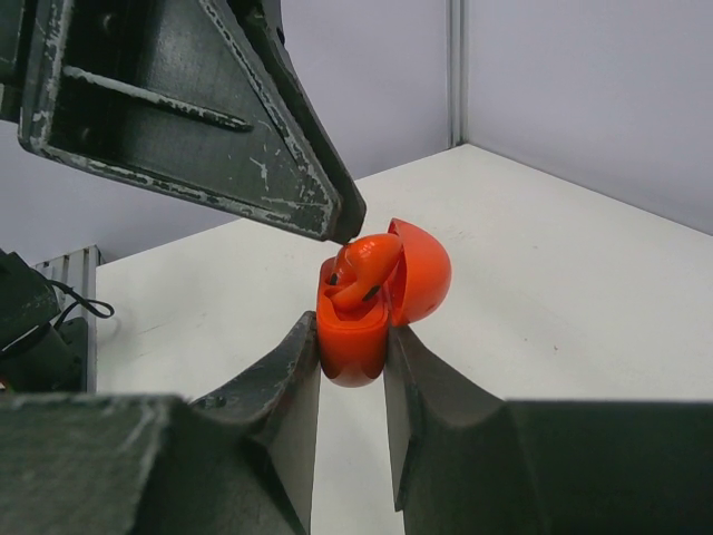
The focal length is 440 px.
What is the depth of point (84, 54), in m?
0.114
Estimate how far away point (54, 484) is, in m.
0.030
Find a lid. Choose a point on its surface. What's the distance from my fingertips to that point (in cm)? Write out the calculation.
Where the fingertips would meet: at (354, 322), depth ≈ 14.9 cm
Lid: at (419, 283), depth ≈ 11.6 cm
Forward = object depth − fingertip depth = 11.6 − 14.9 = -3.3 cm
Right of the fingertips ≈ 1.8 cm
Down from the fingertips ≈ -1.4 cm
Distance = √(forward² + right² + down²) = √((-3.3)² + 1.8² + (-1.4)²) = 4.0 cm
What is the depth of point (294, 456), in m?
0.079
